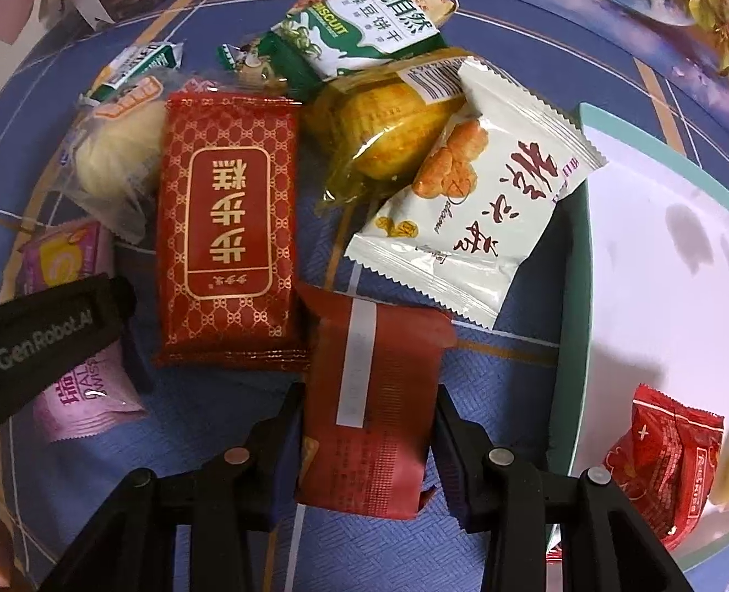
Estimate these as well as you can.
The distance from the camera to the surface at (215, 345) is 10.9 centimeters.
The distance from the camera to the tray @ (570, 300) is 11.7 centimeters.
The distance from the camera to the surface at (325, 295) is 11.2 centimeters.
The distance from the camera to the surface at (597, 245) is 13.2 centimeters.
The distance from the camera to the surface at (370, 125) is 10.7 centimeters.
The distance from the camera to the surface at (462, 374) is 12.4 centimeters.
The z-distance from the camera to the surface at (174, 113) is 11.1 centimeters.
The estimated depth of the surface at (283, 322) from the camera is 11.8 centimeters.
